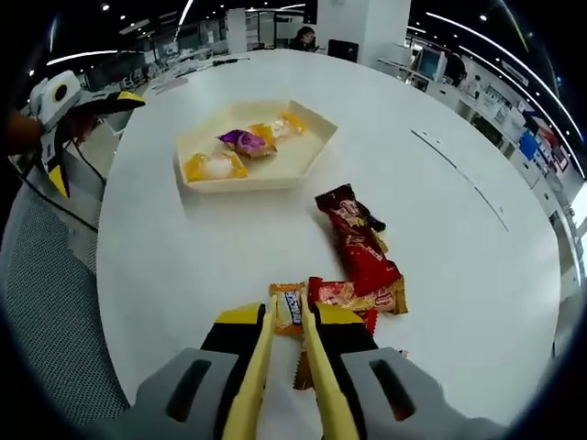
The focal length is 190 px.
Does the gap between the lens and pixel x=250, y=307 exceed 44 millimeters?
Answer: yes
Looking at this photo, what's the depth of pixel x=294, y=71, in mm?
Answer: 546
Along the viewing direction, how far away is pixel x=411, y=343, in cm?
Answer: 11.6
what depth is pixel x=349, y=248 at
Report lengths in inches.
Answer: 5.7
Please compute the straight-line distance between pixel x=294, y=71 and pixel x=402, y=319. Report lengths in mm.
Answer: 751
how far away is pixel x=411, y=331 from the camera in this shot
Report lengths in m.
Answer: 0.122
